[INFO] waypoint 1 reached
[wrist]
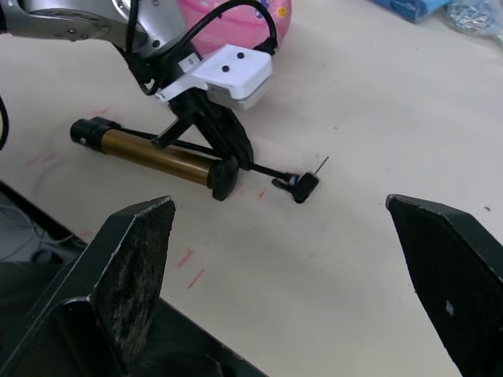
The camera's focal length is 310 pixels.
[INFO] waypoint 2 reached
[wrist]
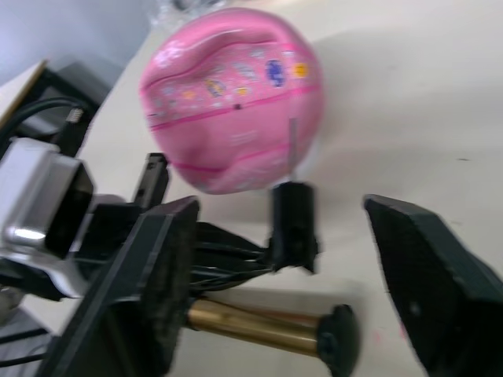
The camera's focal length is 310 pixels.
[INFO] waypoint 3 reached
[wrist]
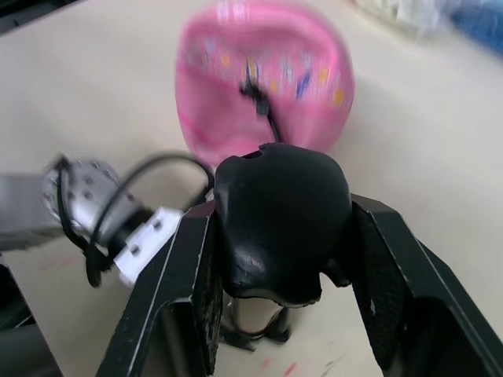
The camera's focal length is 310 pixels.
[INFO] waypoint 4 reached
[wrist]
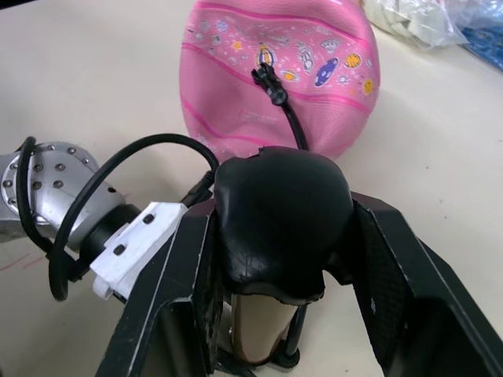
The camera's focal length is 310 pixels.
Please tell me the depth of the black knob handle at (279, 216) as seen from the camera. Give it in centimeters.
7.3 cm.
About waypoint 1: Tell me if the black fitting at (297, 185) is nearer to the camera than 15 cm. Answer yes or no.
No.
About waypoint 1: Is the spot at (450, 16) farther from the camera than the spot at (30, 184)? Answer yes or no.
Yes.
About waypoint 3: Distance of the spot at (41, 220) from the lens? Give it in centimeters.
23.3 cm.
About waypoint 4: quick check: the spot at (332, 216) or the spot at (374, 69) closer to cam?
The spot at (332, 216).
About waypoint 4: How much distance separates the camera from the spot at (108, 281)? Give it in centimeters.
15.1 cm.
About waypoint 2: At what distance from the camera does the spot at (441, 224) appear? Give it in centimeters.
7.1 cm.
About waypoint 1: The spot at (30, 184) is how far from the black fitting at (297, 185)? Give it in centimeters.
26.4 cm.
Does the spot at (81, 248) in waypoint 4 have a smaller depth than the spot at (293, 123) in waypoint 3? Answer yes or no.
Yes.
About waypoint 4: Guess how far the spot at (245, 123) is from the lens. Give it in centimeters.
27.1 cm.
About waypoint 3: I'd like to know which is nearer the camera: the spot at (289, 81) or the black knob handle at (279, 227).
The black knob handle at (279, 227).
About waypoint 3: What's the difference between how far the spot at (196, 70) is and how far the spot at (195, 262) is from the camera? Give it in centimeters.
21.8 cm.
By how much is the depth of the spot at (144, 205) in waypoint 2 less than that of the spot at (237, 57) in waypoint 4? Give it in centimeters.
8.8 cm.
